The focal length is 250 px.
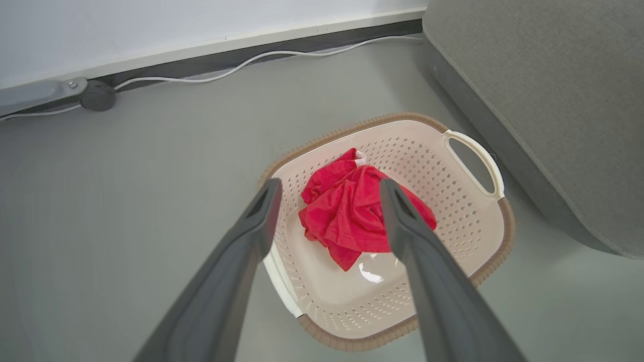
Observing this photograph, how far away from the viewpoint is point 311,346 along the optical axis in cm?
30.9

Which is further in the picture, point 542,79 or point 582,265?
point 582,265

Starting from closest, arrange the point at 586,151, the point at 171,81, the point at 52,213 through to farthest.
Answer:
the point at 586,151, the point at 52,213, the point at 171,81

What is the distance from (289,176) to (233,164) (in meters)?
0.149

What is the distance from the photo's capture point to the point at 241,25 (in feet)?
1.466

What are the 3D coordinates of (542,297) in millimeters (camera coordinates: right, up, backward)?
(334, -187, -358)

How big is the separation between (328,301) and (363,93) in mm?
388

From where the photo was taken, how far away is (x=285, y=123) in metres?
0.452

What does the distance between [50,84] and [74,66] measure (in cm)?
4.6

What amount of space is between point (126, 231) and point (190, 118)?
205 mm

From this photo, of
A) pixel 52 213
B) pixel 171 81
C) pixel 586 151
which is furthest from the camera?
pixel 171 81

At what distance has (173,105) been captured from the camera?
0.437 meters

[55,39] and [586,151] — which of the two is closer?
[586,151]

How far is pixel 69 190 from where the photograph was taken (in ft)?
1.157

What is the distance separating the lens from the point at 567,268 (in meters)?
0.377

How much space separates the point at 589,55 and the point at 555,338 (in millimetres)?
378

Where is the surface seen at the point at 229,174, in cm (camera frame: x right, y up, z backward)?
(-14.8, 0.0, -39.7)

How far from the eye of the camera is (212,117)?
1.435 ft

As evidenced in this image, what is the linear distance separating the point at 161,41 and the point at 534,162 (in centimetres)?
62.6

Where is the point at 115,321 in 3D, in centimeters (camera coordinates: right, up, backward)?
(-25.7, -18.3, -29.5)

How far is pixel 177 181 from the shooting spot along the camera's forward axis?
14.98 inches

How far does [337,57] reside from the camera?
1.775 feet
